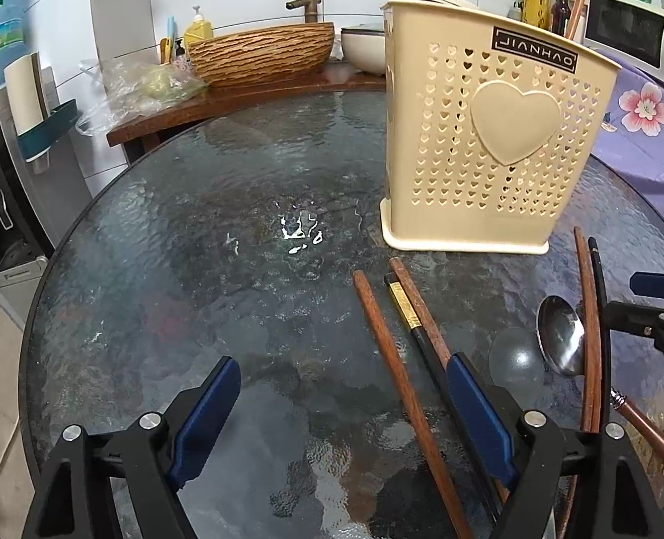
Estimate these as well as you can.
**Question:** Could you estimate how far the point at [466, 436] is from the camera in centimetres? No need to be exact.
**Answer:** 12

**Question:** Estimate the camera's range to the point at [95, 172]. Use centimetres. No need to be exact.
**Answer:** 65

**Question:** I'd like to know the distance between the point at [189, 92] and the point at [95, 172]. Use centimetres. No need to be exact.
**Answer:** 36

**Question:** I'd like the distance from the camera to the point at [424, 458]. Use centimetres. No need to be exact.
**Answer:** 12

